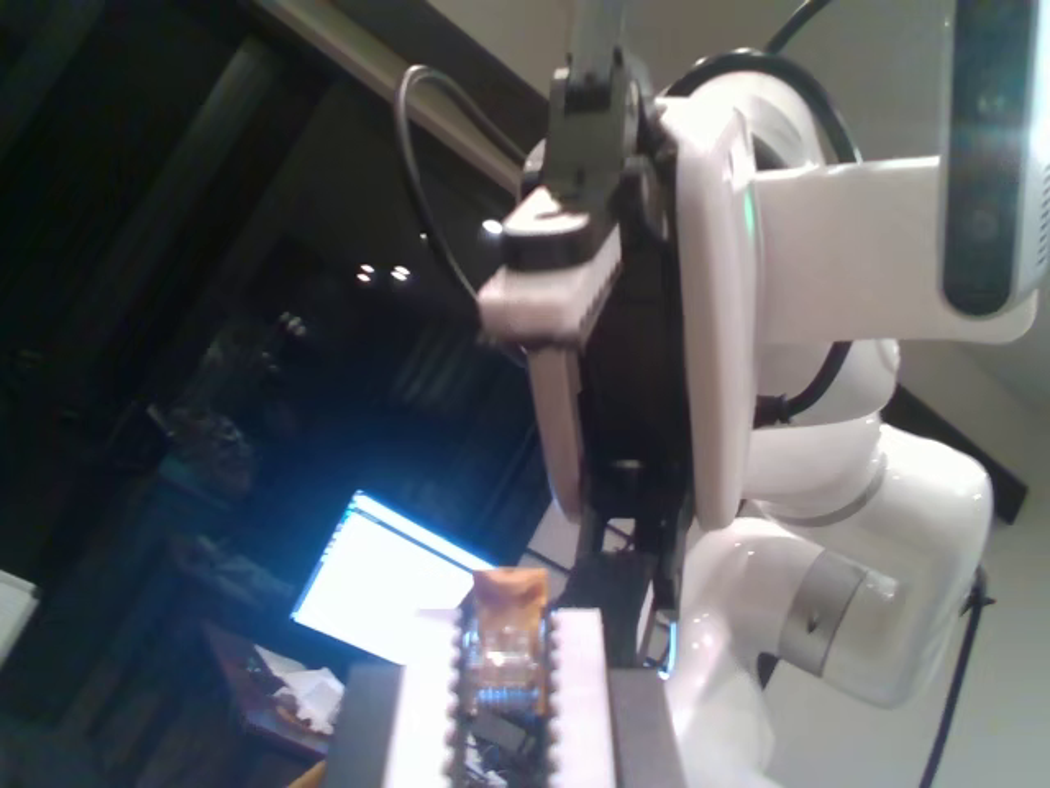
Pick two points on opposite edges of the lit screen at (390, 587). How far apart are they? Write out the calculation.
Physical size ~ 29.1 cm
Edges: (357, 647), (424, 528)
Size in the image = sqrt((424 - 357)**2 + (647 - 528)**2) = 137 px
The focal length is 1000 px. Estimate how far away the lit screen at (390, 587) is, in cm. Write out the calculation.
Depth = focal length * physical size / size in the image = 1000 * 29.1 / 137 = 212.4 cm
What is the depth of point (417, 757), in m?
0.104
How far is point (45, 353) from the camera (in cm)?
277.4
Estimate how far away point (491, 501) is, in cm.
331.8
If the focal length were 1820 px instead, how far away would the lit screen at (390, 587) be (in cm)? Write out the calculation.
Depth = focal length * physical size / size in the image = 1820 * 29.1 / 137 = 386.6 cm
